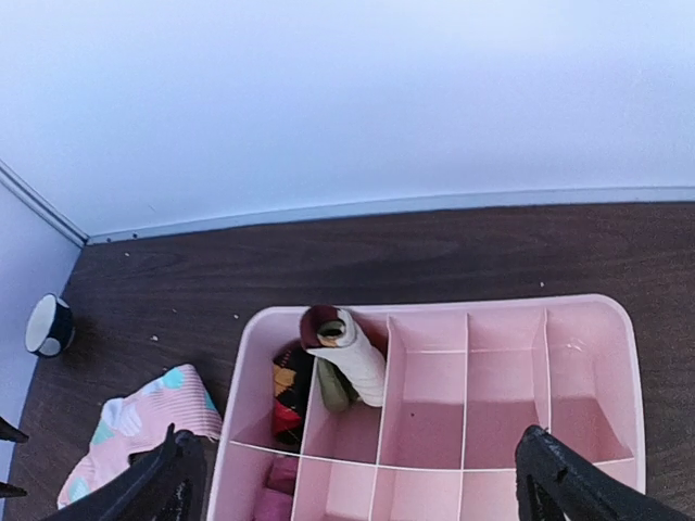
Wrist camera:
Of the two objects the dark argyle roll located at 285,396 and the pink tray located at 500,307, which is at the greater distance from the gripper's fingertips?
The dark argyle roll
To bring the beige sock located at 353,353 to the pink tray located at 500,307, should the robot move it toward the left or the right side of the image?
Right
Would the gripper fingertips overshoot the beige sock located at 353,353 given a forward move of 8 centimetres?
No
